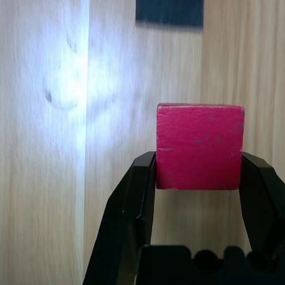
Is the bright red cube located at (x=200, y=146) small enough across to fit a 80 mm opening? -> Yes
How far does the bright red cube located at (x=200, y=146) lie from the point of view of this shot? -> The depth of the bright red cube located at (x=200, y=146) is 114 mm.
